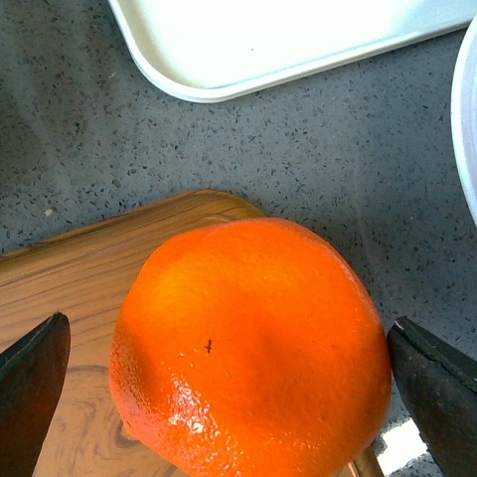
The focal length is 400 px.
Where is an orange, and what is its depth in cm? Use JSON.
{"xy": [249, 365], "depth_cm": 8.5}
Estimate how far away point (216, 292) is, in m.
0.091
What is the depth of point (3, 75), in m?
0.172
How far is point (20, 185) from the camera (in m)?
0.163
